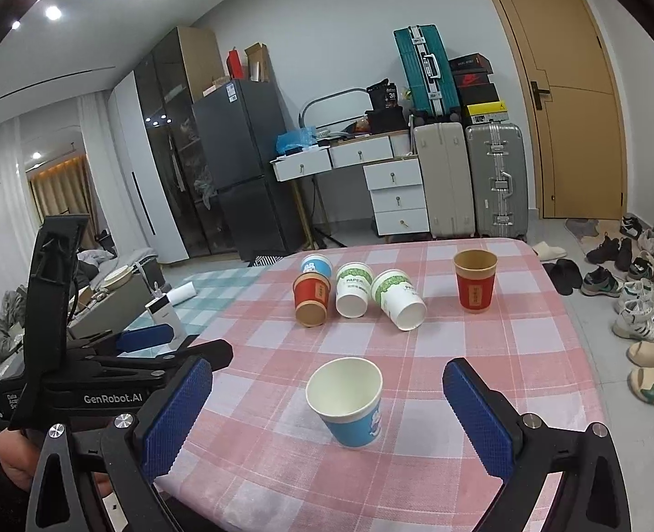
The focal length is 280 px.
### From this vantage point, how far off is the red cup at 474,280 in m? Reply in plain English.
About 0.38 m from the camera.

### Is the camera more than 0.1 m away from the blue paper cup at 348,401? Yes or no?
Yes

### Which is farther out, the spot at 287,125 or the spot at 85,316? Reply in plain English.
The spot at 287,125 lies farther out.

### Let me check the distance from the blue paper cup at 348,401 to the red cup at 474,280. Give it in m. Reply in plain English.
About 0.25 m, straight-line.

